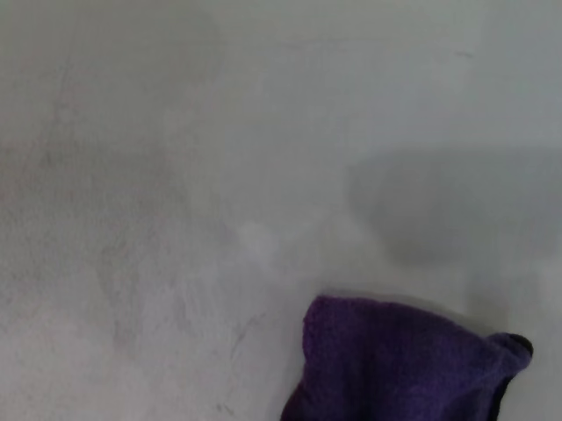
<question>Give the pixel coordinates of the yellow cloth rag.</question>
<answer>I don't see the yellow cloth rag anywhere in the frame.</answer>
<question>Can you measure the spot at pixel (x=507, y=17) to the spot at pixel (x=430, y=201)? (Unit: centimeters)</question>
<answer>10.1 centimetres.</answer>
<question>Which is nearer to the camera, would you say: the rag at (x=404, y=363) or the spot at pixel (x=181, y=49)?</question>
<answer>The rag at (x=404, y=363).</answer>
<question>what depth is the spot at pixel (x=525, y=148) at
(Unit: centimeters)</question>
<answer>23.7 centimetres.</answer>
